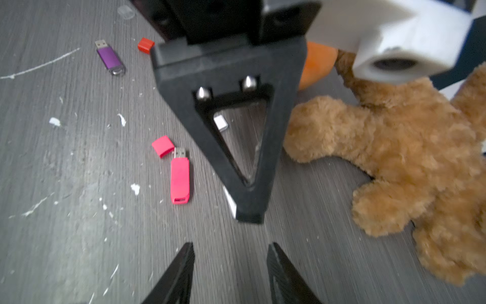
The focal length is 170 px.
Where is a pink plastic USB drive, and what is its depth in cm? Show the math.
Location: (179, 164)
Endpoints: (180, 148), (180, 204)
Apparent size = 204 − 148 = 56 px
True size ≈ 5.6 cm
Distance = focal length × true size / apparent size = 170 × 5.6 / 56 = 17.0 cm
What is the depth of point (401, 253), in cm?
20.7
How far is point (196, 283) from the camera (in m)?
0.151
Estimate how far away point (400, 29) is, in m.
0.070
